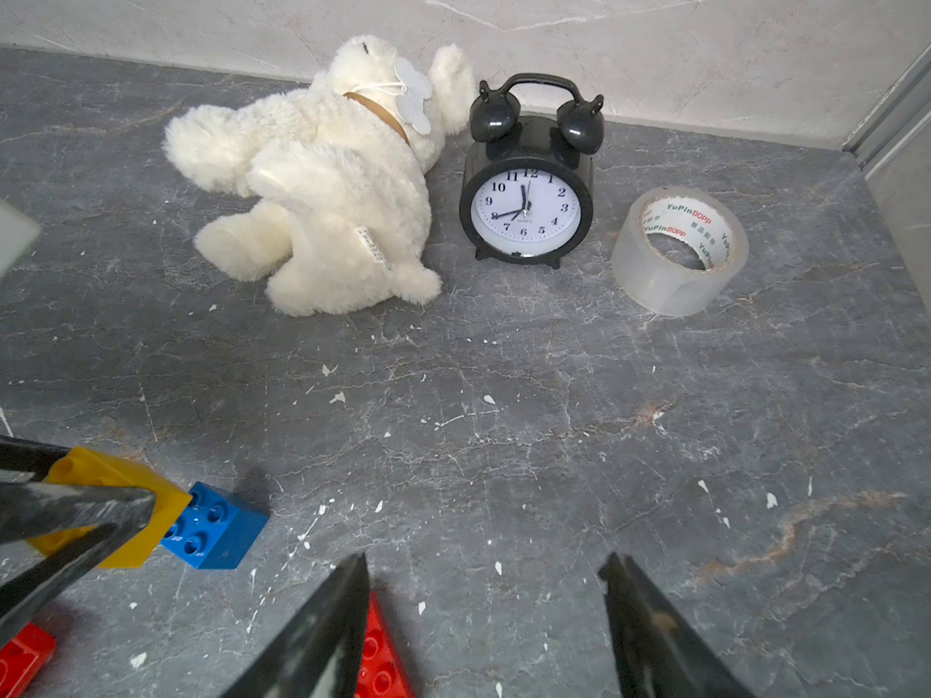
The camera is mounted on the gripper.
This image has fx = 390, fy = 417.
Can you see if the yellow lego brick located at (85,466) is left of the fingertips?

Yes.

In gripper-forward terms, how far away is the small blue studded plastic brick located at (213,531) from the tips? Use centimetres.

8.0 centimetres.

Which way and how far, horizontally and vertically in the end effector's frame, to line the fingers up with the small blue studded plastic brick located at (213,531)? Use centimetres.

Left 14.8 centimetres / down 8.3 centimetres.

